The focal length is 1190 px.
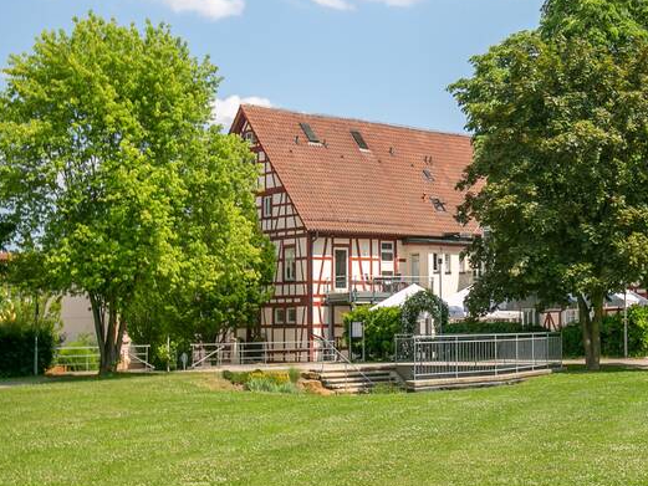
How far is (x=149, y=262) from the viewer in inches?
1420

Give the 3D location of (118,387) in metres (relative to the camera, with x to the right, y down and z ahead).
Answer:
(-5.33, 3.74, 31.12)

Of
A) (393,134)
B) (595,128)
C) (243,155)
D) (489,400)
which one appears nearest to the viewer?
(489,400)

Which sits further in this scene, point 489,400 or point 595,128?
point 595,128

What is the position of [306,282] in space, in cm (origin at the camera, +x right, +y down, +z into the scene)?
(-77, 177, 5301)

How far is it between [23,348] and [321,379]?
11.6m

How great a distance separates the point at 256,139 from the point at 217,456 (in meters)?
38.7

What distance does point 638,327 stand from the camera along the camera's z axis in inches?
1662

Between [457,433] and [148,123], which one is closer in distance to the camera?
[457,433]

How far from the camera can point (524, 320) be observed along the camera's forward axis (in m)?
50.4

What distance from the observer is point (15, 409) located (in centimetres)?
2527

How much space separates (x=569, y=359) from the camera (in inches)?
1692

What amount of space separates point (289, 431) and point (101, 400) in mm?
8152

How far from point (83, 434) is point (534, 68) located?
2134cm

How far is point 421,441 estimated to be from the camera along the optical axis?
1832 cm

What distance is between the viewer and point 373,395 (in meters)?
29.7

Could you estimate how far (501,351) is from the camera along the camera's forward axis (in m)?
35.8

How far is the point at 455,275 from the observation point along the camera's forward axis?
58.1 m

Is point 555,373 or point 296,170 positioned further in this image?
point 296,170

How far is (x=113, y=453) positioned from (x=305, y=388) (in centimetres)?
1742

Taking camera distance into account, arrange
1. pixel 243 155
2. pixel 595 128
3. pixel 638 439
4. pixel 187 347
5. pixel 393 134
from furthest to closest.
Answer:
pixel 393 134
pixel 187 347
pixel 243 155
pixel 595 128
pixel 638 439

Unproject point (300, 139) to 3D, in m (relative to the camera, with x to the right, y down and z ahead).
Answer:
(-1.13, -4.94, 56.64)

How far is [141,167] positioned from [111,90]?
2.59 meters
